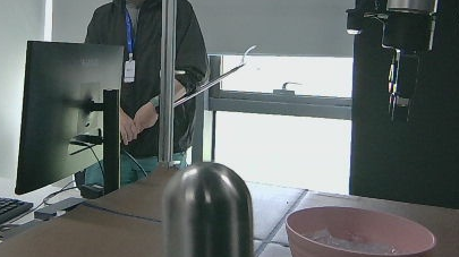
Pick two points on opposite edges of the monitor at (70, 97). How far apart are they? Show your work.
True size: about 31.3 cm
Endpoints: (67, 176), (73, 43)
Size in the image = sqrt((73 - 67)^2 + (176 - 43)^2) = 133 px
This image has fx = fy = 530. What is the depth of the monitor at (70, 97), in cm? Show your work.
Depth = focal length * true size / size in the image = 530 * 31.3 / 133 = 124.7 cm
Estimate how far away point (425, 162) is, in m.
2.015
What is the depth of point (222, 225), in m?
0.125
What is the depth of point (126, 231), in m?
0.967
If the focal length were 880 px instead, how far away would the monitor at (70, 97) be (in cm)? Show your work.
Depth = focal length * true size / size in the image = 880 * 31.3 / 133 = 207.1 cm
